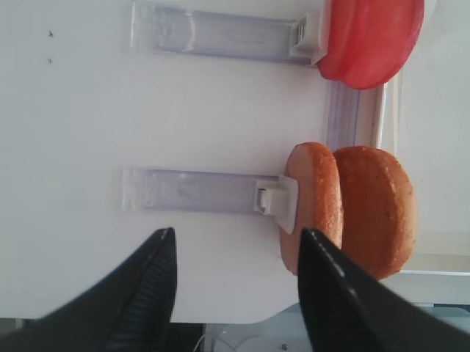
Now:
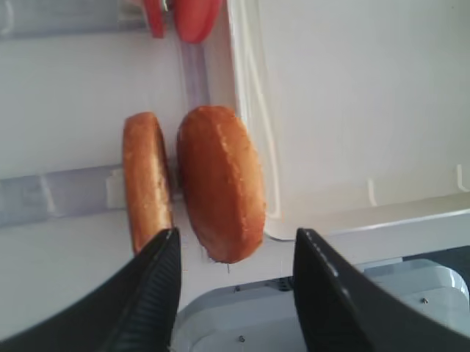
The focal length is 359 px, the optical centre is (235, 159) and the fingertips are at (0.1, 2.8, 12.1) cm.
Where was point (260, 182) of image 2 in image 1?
[416, 223]
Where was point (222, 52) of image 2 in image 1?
[366, 96]
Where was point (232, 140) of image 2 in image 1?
[398, 183]
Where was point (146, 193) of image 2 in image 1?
[332, 214]
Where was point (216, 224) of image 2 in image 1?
[356, 247]
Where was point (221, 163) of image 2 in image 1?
[385, 201]
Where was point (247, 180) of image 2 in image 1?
[407, 220]
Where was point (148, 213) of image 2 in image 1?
[331, 232]
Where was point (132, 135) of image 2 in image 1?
[322, 164]
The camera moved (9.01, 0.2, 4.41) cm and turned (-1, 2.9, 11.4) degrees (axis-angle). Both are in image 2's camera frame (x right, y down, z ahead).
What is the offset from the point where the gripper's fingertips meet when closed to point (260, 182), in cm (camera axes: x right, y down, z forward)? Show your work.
In image 1: (416, 223)
Lens distortion: small
Without the rotation = (416, 223) rotated by (1, -2.9, -11.4) degrees = (402, 181)
Disparity in x = 402 - 260 = 142 px
Pixels from centre = 402 - 235 = 167 px
Depth = (focal length * move right - pixels from centre * move ahead) / disparity = (359 * 9.01 - 167 * 4.41) / 142 = (3234.59 - 736.47) / 142 = 2498.12 / 142 = 17.6 cm
Right of the camera = (x - centre x) * depth / focal length = (260 - 235) * 17.6 / 359 = 1.2 cm
Down from the camera = (y - centre y) * depth / focal length = (182 - 159) * 17.6 / 359 = 1.1 cm
From the fingertips = (right, down, depth) - fingertips = (1.2, 1.1, 17.6) - (0.1, 2.8, 12.1) = (1.1, -1.7, 5.5) cm
Is that point where the fingertips would close? no
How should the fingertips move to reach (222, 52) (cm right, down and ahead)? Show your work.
In image 1: (366, 96)
Lens distortion: small
Without the rotation = (366, 96) rotated by (1, -2.9, -11.4) degrees = (331, 68)
Disparity in x = 331 - 222 = 109 px
Pixels from centre = 331 - 235 = 96 px
Depth = (focal length * move right - pixels from centre * move ahead) / disparity = (359 * 9.01 - 96 * 4.41) / 109 = (3234.59 - 423.36) / 109 = 2811.23 / 109 = 25.8 cm
Right of the camera = (x - centre x) * depth / focal length = (222 - 235) * 25.8 / 359 = -0.9 cm
Down from the camera = (y - centre y) * depth / focal length = (52 - 159) * 25.8 / 359 = -7.7 cm
From the fingertips = (right, down, depth) - fingertips = (-0.9, -7.7, 25.8) - (0.1, 2.8, 12.1) = (-1.0, -10.5, 13.7) cm
Is that point where the fingertips would close? no
